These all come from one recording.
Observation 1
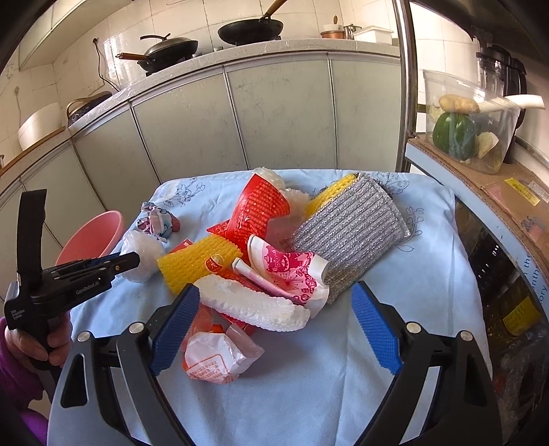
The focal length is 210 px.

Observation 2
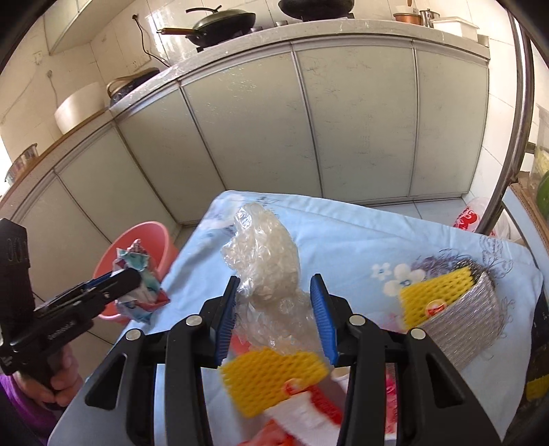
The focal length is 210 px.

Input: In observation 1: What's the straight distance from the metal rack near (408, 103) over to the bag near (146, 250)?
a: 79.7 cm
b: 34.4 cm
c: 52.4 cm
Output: c: 52.4 cm
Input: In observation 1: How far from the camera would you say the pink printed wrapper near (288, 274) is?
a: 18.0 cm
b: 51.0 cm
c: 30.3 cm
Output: a: 18.0 cm
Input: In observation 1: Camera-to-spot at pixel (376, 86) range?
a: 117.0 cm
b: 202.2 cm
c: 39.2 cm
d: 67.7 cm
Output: d: 67.7 cm
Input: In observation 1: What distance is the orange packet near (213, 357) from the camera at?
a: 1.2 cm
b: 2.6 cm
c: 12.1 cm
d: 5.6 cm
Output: c: 12.1 cm
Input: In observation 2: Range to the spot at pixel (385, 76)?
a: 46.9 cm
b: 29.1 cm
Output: a: 46.9 cm
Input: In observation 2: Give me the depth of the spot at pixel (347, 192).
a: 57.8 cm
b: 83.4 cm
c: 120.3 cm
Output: b: 83.4 cm
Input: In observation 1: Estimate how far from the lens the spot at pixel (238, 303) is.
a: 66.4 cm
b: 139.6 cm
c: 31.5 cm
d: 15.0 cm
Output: d: 15.0 cm
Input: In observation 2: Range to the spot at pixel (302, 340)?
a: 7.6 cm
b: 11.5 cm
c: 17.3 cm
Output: b: 11.5 cm
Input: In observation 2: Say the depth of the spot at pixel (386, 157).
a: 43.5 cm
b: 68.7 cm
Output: b: 68.7 cm
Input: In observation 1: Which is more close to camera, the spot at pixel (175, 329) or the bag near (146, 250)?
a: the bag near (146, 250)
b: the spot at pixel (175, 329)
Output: b: the spot at pixel (175, 329)
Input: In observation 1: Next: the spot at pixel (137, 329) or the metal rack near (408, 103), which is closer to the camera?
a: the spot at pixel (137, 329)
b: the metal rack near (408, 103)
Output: a: the spot at pixel (137, 329)
